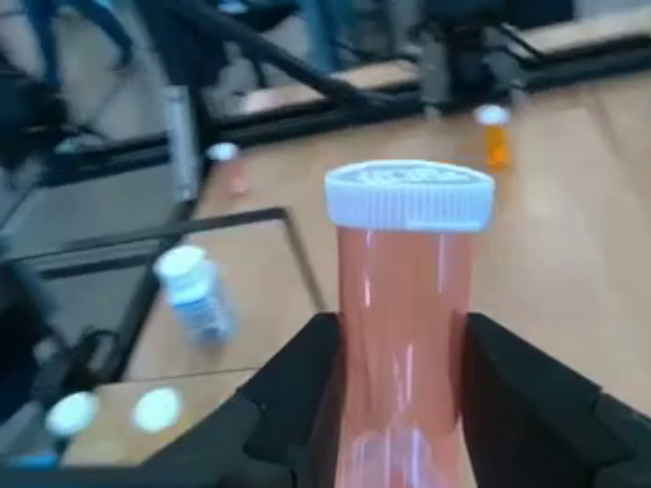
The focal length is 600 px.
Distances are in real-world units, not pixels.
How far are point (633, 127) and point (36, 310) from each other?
998 millimetres

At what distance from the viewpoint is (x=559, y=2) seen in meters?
2.172

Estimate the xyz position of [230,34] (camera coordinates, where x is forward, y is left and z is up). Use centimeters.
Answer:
(73.4, 11.5, 25.6)

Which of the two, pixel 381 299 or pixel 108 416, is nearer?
pixel 381 299

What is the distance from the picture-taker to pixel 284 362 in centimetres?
8.3

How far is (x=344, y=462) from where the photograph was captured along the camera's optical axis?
106 mm

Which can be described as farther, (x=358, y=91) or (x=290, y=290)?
(x=358, y=91)

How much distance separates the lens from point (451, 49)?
0.744m

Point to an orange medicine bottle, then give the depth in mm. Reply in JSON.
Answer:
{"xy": [399, 362], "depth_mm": 100}

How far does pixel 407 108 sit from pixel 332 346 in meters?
0.717

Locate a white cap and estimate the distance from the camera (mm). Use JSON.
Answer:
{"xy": [408, 197], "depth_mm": 92}

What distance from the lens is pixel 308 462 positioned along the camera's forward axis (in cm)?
6.8

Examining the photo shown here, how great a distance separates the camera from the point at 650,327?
43.1 cm

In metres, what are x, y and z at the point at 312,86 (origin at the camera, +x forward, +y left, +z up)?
(0.766, 0.016, 0.201)

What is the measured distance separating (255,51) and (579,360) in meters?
0.525

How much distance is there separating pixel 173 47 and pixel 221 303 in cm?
37.9

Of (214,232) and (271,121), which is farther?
(271,121)

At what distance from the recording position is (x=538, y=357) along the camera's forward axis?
0.085m

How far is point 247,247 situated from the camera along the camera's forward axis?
649mm
